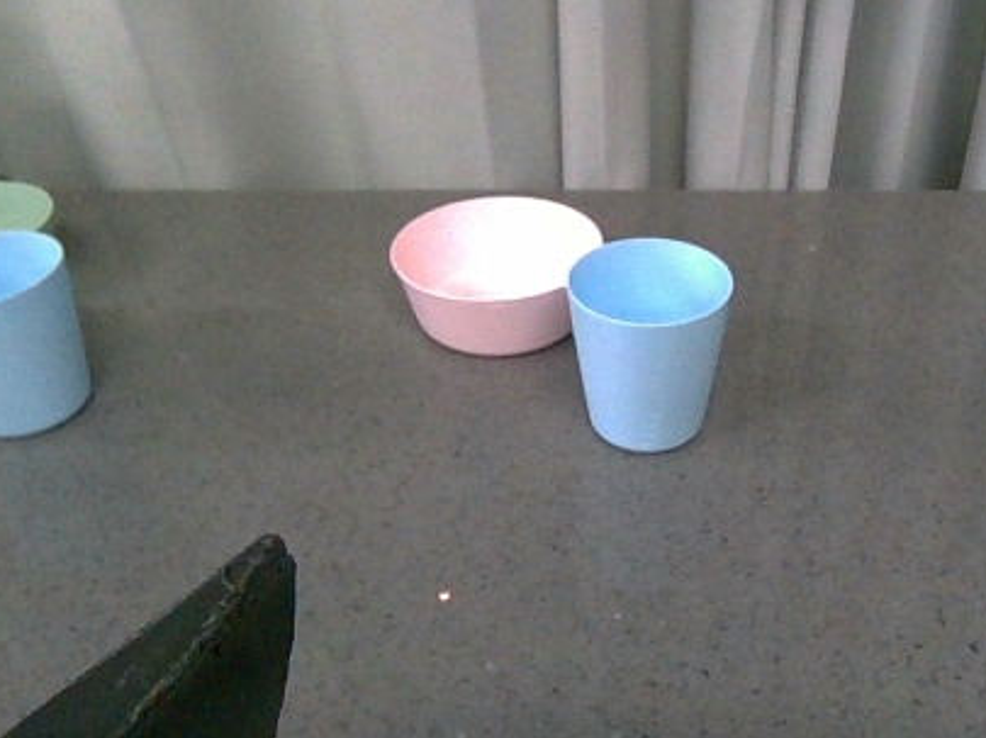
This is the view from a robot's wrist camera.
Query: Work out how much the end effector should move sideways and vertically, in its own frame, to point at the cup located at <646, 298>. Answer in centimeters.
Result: 0.8 centimeters to the right / 15.5 centimeters down
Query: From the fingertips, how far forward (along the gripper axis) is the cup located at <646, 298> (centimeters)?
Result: 35.4 centimeters
